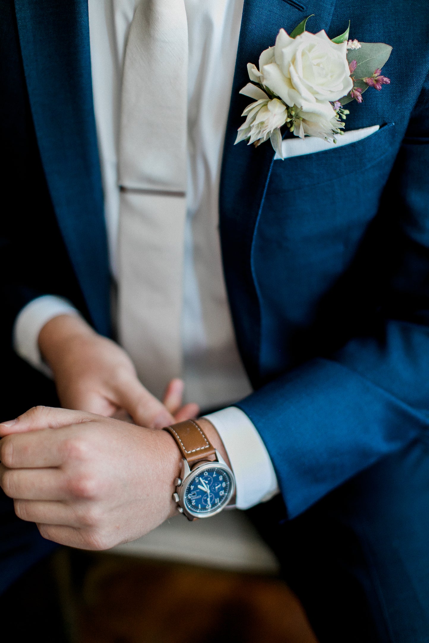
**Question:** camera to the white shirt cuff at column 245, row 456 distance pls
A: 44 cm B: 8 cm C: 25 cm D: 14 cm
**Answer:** A: 44 cm

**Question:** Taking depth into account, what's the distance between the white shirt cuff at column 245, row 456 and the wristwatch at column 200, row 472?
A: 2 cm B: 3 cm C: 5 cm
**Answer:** C: 5 cm

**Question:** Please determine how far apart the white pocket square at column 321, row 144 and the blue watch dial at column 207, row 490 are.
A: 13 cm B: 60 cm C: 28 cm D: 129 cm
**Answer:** C: 28 cm

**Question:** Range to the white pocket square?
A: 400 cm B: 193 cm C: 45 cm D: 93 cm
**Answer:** C: 45 cm

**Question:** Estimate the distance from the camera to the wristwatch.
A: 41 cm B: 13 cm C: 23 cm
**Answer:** A: 41 cm

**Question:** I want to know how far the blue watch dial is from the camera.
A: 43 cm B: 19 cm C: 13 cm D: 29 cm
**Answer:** A: 43 cm

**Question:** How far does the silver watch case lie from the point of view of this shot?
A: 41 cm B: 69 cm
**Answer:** A: 41 cm

